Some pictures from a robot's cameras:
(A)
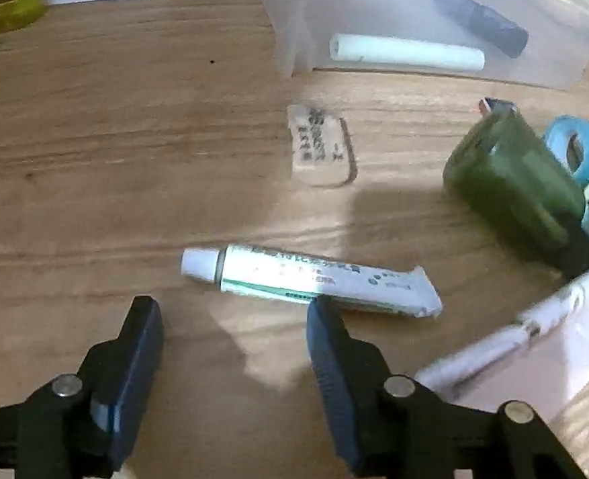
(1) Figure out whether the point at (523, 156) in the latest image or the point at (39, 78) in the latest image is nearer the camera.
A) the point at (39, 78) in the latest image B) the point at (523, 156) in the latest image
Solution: B)
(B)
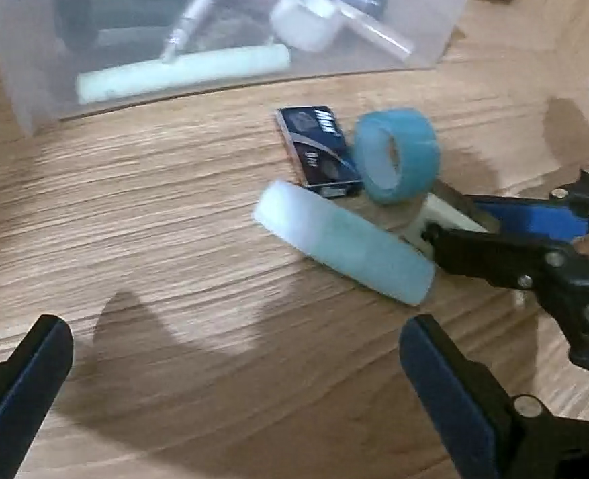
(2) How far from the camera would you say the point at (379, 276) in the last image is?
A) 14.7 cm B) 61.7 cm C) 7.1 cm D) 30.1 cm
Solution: A)
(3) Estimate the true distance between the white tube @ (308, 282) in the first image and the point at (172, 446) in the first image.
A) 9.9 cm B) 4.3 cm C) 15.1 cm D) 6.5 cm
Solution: D)
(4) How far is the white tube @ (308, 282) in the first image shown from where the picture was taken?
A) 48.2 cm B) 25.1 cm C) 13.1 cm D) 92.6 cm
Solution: C)
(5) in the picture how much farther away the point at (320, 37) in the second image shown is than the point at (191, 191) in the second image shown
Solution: 3.1 cm.
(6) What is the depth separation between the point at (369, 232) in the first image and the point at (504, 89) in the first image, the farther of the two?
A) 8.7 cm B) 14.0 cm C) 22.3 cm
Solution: A)
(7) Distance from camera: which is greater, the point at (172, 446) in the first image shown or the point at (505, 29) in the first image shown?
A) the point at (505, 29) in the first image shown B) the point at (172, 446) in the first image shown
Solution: A)
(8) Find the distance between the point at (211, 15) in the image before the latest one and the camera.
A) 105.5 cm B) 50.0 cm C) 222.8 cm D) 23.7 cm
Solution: D)
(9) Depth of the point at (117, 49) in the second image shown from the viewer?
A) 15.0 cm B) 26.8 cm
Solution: A)
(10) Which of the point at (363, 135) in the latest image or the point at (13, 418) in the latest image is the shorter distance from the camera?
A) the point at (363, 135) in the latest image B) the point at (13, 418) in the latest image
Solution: B)
